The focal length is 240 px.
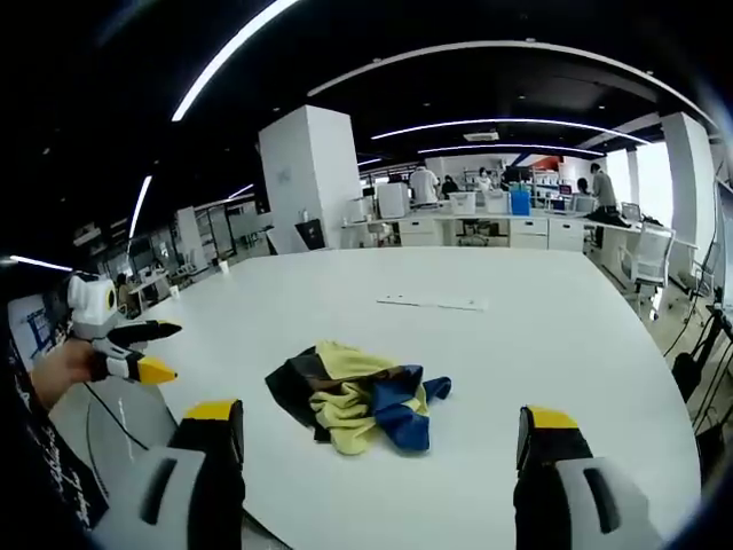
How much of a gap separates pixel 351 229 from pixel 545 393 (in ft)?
10.301

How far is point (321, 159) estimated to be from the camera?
2668 millimetres

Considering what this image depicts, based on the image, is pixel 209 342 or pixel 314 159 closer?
pixel 209 342

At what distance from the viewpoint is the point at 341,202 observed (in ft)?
10.074

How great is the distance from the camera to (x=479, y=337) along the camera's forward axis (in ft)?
1.453

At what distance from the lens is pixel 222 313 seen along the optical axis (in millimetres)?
780

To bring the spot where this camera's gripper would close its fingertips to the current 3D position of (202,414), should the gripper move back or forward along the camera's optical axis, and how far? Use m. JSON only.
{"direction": "back", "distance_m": 0.055}

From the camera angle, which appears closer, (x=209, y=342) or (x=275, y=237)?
(x=209, y=342)

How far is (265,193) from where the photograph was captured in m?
3.254

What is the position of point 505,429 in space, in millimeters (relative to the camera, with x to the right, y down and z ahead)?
(165, 174, 246)

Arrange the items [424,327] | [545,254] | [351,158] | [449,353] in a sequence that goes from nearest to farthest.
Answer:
[449,353] < [424,327] < [545,254] < [351,158]

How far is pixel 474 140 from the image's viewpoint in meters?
5.108

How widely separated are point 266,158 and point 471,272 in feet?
11.206

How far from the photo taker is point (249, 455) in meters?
0.252

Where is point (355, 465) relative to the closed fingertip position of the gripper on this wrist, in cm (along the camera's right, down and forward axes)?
(-3.8, 15.3, 11.3)

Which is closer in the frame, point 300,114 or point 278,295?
point 278,295

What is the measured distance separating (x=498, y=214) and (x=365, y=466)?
2396 mm

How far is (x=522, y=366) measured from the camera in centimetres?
34.3

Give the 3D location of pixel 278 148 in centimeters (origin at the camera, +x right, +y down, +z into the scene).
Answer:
(-136.4, -201.5, 268.8)

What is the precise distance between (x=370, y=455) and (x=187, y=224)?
7.107m

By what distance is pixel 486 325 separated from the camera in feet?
1.557

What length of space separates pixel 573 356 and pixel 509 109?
5002 mm

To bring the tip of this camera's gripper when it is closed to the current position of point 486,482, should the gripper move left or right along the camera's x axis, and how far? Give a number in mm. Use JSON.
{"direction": "right", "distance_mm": 108}

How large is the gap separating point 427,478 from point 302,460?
15.9 cm

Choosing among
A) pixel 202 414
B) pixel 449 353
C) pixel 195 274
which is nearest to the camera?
pixel 202 414

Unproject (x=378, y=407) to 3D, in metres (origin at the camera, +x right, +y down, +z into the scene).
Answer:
(0.001, 0.137, 0.271)

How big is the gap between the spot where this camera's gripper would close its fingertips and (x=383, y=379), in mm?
183
